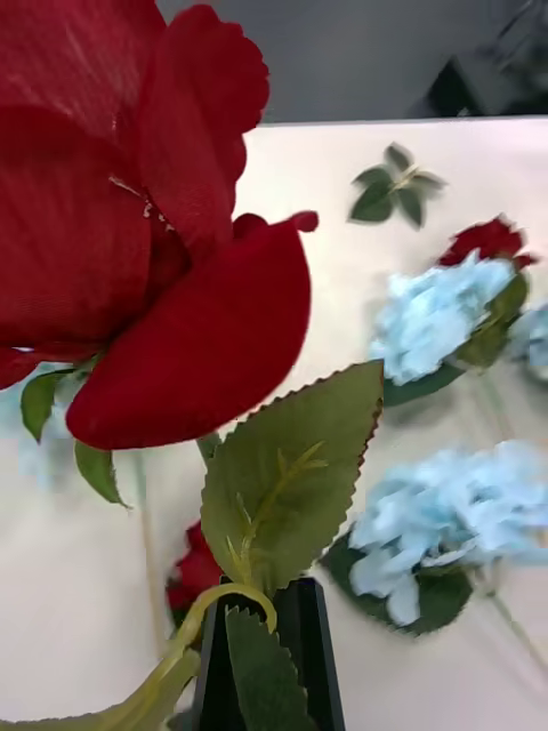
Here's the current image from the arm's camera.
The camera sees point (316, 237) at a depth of forty-six centimetres.
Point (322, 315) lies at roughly forty-two centimetres from the camera.
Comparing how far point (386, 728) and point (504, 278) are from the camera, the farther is point (504, 278).
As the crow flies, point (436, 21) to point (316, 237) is two hundred ninety-three centimetres.
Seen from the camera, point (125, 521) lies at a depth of thirty centimetres.
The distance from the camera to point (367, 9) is two hundred thirty-three centimetres.
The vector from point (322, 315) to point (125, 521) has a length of twenty-five centimetres.
